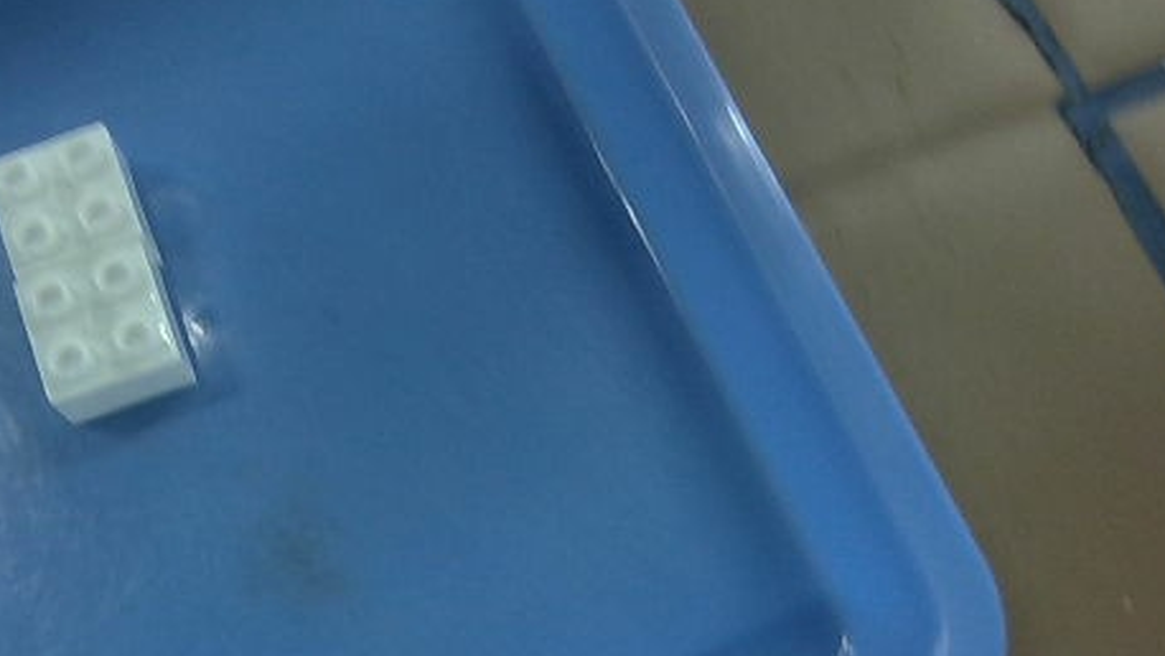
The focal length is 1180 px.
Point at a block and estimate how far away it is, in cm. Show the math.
Position in the image: (87, 270)
Edge pixels: (47, 141), (126, 404)
Size in pixels = √((126 − 47)² + (404 − 141)²) = 275 px
Physical size ≈ 6.7 cm
Depth = focal length × physical size / size in pixels = 1180 × 6.7 / 275 = 28.7 cm
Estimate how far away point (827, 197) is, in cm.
30.2
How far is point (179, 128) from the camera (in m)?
0.31
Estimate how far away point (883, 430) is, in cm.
25.7
